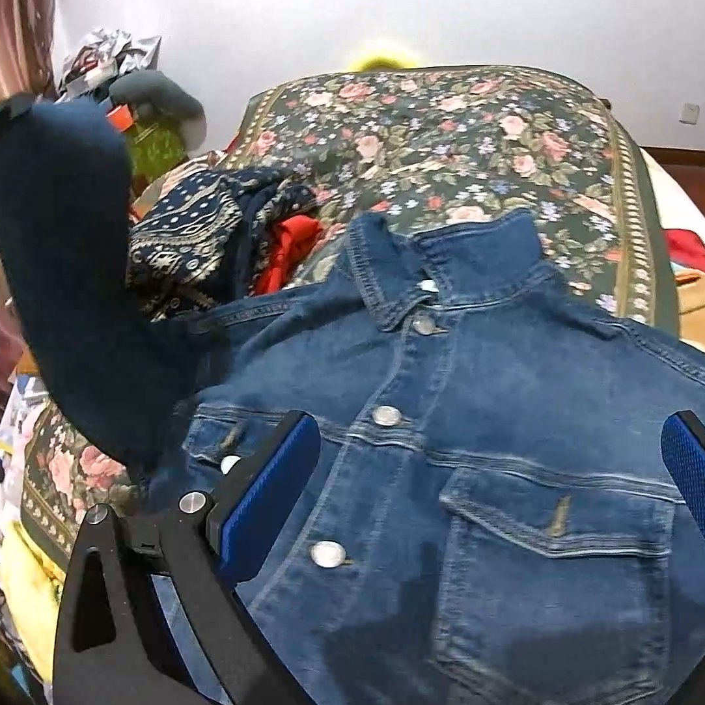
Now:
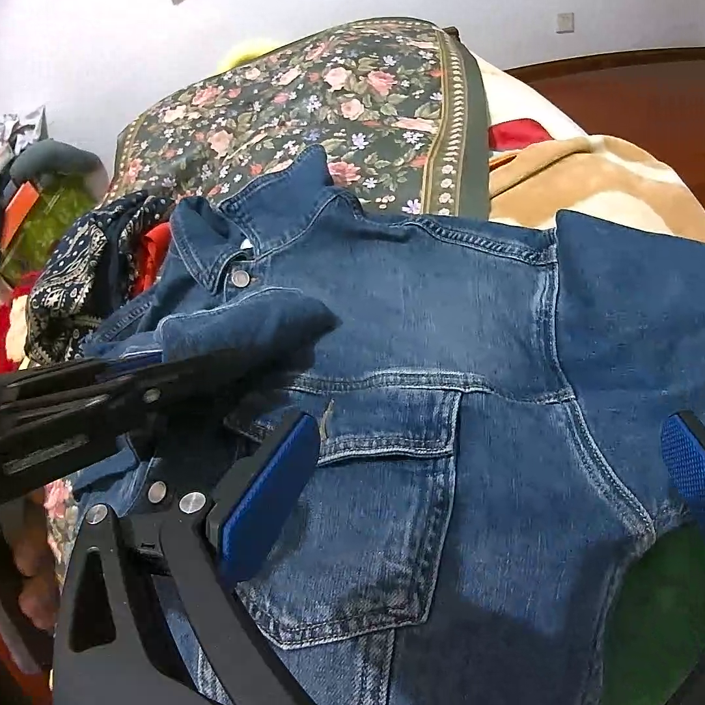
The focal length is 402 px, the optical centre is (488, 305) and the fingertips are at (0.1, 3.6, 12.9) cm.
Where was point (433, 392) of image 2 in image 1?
[653, 501]
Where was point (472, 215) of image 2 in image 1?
[666, 330]
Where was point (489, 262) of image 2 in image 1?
[683, 382]
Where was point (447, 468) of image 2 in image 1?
[661, 567]
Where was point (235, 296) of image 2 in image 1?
[419, 343]
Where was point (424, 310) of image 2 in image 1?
[629, 415]
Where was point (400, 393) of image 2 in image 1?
[627, 498]
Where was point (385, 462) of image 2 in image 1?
[616, 559]
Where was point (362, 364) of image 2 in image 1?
[584, 461]
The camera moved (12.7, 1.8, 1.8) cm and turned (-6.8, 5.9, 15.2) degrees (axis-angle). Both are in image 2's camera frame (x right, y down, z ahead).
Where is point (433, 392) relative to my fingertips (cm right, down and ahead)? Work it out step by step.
Match in image 1: (653, 501)
Lens distortion: too large to triangulate
Depth ≈ 20.4 cm
Right of the camera ≈ -2.9 cm
Down from the camera ≈ 4.6 cm
From the fingertips = (right, down, depth) - fingertips = (-2.9, 4.6, 20.4) - (0.1, 3.6, 12.9) = (-3.0, 1.0, 7.5) cm
Between the fingers? no
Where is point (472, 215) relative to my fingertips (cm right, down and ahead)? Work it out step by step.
Match in image 1: (666, 330)
Lens distortion: too large to triangulate
Depth ≈ 31.4 cm
Right of the camera = (x - centre x) × depth / focal length = (472 - 488) × 31.4 / 402 = -1.2 cm
Down from the camera = (y - centre y) × depth / focal length = (215 - 305) × 31.4 / 402 = -7.0 cm
From the fingertips = (right, down, depth) - fingertips = (-1.2, -7.0, 31.4) - (0.1, 3.6, 12.9) = (-1.3, -10.6, 18.5) cm
Between the fingers? no
